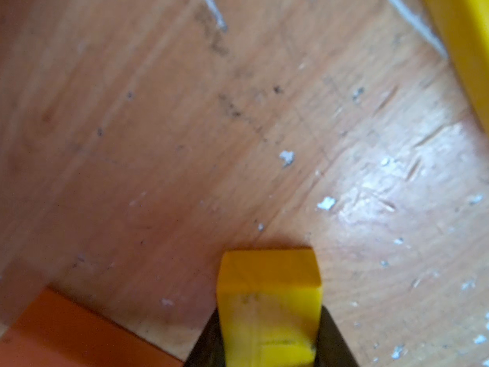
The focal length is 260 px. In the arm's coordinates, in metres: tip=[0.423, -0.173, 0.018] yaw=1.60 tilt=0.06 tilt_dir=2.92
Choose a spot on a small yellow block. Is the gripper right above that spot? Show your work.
Small yellow block: pixel (270, 293)
Spot straight below the gripper: (270, 319)
Error right in the image ≈ 0.000 m
Error up in the image ≈ 0.027 m
Image right, in the arm's axes = (cos(yaw), sin(yaw)) = (cos(1.60), sin(1.60)) = (-0.029, 1.000)
Image up, in the arm's axes = (-sin(yaw), cos(yaw)) = (-1.000, -0.029)
Move = error right × image right + error up × image up = 0.000 × (-0.029, 1.000) + 0.027 × (-1.000, -0.029) = (-0.027, -0.001) m
Target = tip + move = (0.423, -0.173) + (-0.027, -0.001) = (0.396, -0.174) m
Length of the move = √((-0.027)² + (-0.001)²) = 0.027 m
Lined up (within 0.02 m)? 0.027 ≥ 0.02, so no
